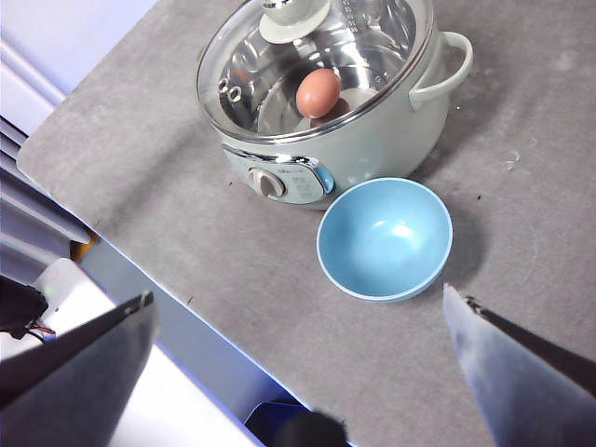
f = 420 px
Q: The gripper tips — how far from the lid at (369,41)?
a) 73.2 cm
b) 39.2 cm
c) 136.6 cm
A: b
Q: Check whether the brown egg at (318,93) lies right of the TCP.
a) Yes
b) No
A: a
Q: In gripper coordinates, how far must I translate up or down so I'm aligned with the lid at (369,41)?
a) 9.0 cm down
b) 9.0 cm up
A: b
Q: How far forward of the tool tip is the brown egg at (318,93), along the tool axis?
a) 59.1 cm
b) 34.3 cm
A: b
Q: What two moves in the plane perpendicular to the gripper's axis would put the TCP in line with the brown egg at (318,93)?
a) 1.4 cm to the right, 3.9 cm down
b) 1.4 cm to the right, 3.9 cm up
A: b
